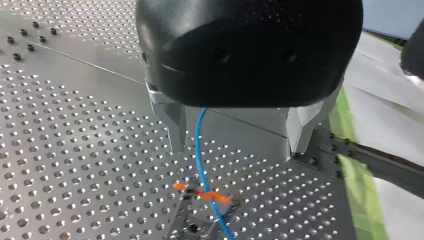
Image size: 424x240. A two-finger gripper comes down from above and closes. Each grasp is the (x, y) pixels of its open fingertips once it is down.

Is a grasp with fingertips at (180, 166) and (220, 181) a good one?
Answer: Yes

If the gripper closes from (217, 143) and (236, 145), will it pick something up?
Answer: No

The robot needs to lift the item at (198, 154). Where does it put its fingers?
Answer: [[186, 149], [206, 152]]

